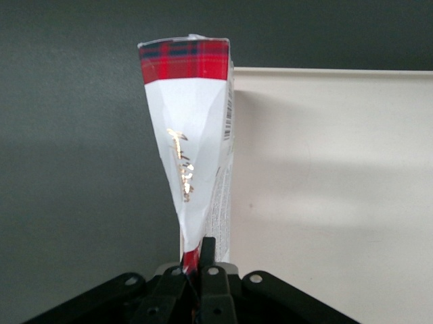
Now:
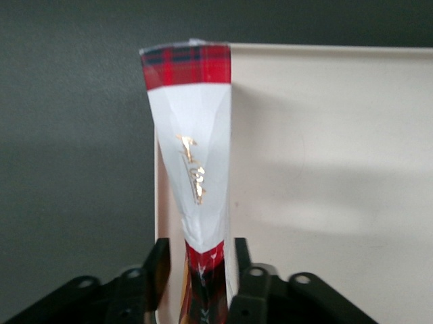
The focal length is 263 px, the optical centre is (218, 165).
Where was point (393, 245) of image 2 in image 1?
[387, 240]
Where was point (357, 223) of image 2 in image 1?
[356, 221]
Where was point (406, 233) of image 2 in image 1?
[398, 229]
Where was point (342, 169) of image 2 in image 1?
[342, 175]
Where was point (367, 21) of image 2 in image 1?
[363, 47]
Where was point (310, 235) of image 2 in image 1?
[315, 232]
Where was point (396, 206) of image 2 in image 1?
[390, 206]
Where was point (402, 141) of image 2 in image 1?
[395, 150]
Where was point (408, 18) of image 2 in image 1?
[398, 45]
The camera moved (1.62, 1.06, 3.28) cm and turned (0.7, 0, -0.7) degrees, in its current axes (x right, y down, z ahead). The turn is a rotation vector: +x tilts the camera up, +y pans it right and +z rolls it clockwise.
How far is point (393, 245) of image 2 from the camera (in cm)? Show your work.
In image 1: (387, 240)
Lens distortion: small
With the camera's turn undone = (387, 240) rotated by (-0.7, 0, 0.7) degrees = (387, 246)
Parallax in x = 387 - 393 = -6 px, too small to triangulate
Depth ≈ 22.5 cm
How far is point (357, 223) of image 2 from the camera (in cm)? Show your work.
In image 1: (356, 221)
Lens distortion: small
With the camera's turn undone = (356, 221) rotated by (-0.7, 0, 0.7) degrees = (356, 226)
Parallax in y = 226 - 223 = 3 px, too small to triangulate
Depth ≈ 22.4 cm
